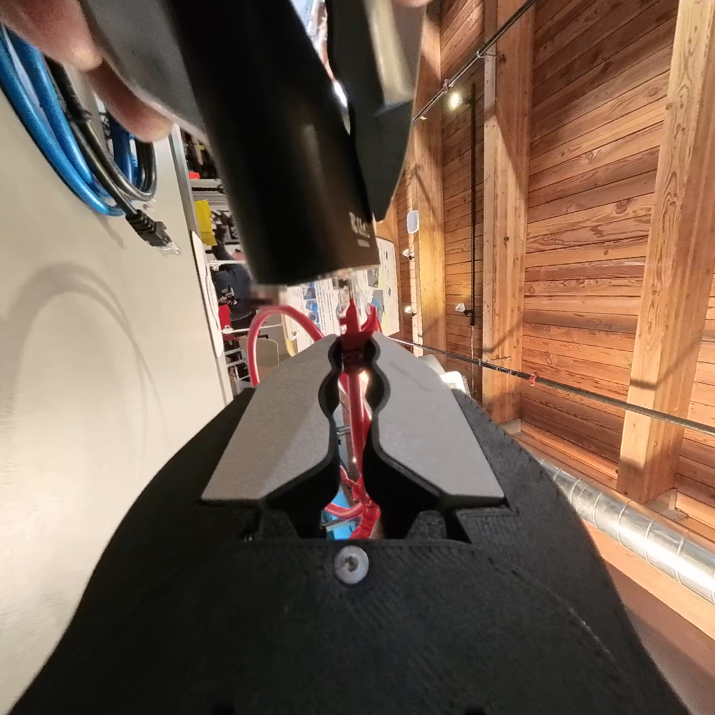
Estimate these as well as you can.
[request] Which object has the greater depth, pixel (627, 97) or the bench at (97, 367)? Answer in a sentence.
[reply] Of pixel (627, 97) and the bench at (97, 367), the one farther from the camera is pixel (627, 97).
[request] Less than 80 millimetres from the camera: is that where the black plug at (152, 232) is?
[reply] No
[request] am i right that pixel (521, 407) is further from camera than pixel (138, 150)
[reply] Yes
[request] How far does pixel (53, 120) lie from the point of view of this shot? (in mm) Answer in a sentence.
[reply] From where the picture was taken, pixel (53, 120) is about 124 millimetres away.
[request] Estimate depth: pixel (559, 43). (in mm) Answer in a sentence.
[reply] From the viewpoint of this photo, pixel (559, 43) is 2240 millimetres away.
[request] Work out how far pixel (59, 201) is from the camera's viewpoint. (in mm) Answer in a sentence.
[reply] In this image, the depth of pixel (59, 201) is roughly 136 millimetres.
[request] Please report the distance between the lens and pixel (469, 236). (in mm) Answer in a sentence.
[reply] Relative to the camera, pixel (469, 236) sits at a depth of 3454 millimetres.
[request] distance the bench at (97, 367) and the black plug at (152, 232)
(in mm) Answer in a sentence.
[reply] The segment joining the bench at (97, 367) and the black plug at (152, 232) has a length of 92 millimetres.
